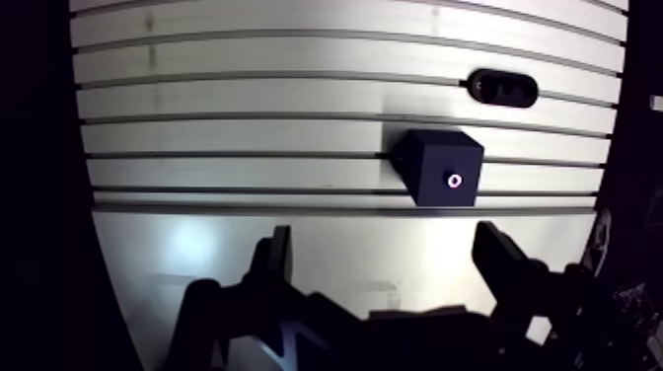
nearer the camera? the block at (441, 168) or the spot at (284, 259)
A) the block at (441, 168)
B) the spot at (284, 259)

B)

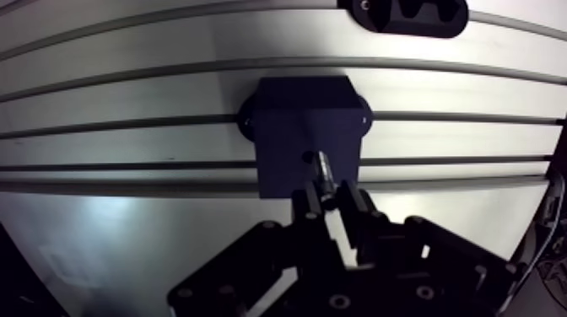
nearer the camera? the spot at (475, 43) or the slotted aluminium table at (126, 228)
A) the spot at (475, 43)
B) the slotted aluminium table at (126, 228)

A)

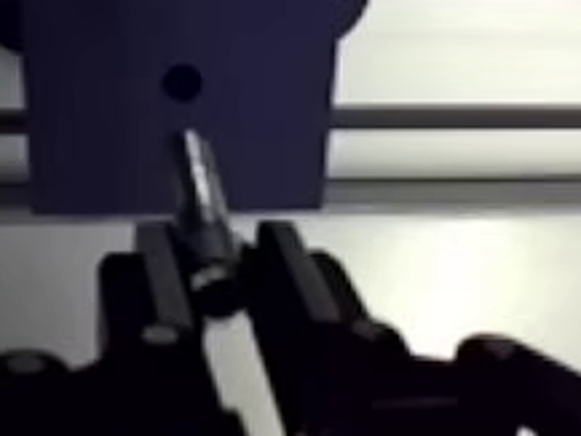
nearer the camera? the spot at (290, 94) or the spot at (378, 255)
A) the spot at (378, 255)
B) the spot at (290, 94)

B)

